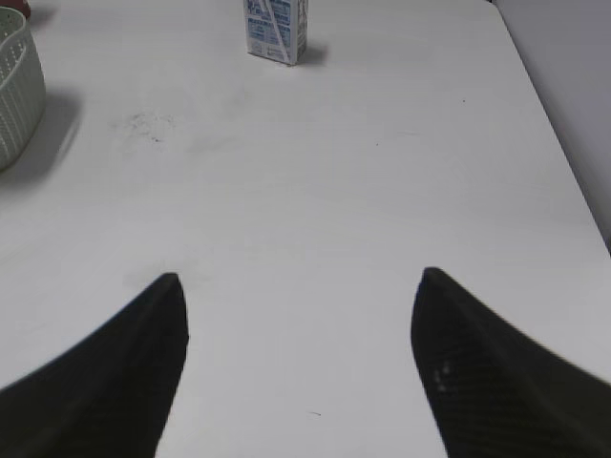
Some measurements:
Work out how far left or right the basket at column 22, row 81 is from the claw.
I'd say 0.245 meters left.
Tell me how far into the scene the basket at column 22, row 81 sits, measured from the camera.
It's roughly 0.424 meters from the lens.
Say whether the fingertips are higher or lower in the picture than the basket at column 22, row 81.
In the picture, the fingertips appear lower than the basket at column 22, row 81.
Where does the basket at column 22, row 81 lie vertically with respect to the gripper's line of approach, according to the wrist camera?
Approximately 0.004 meters up.
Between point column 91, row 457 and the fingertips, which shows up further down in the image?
In the image, point column 91, row 457 appears further down.
